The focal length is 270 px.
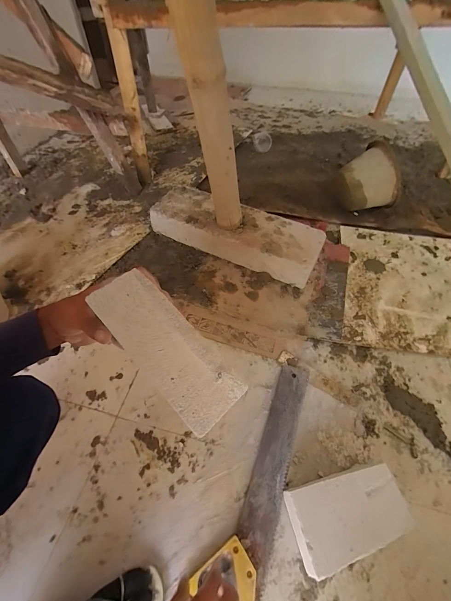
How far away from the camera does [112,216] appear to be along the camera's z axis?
1046mm

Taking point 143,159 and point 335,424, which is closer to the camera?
point 335,424

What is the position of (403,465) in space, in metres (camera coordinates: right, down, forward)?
(0.380, 0.353, 0.567)

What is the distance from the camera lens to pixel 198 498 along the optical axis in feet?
1.735

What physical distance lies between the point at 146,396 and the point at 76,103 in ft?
2.979

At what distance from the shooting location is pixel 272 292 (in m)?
0.838

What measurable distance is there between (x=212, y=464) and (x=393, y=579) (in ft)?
1.188

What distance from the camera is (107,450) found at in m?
0.577

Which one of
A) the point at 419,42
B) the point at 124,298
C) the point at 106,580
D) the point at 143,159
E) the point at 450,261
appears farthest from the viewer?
the point at 143,159

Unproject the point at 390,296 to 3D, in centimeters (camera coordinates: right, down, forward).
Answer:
(51.5, -1.4, 83.1)

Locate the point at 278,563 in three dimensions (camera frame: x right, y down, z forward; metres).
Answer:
(0.094, 0.468, 0.472)

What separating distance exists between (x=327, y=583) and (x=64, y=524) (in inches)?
19.21

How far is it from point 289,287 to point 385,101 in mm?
1526

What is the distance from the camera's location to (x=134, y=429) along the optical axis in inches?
23.75

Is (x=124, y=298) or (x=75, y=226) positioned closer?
(x=124, y=298)

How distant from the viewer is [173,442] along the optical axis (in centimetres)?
58.7

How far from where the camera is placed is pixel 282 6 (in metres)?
0.815

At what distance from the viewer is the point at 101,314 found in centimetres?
30.6

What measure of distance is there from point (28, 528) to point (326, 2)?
5.064ft

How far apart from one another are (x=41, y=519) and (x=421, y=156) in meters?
1.960

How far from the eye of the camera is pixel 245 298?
824mm

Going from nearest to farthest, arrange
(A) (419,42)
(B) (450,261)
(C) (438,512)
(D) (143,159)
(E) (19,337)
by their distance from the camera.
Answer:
1. (E) (19,337)
2. (C) (438,512)
3. (A) (419,42)
4. (B) (450,261)
5. (D) (143,159)

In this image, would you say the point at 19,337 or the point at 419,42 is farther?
the point at 419,42
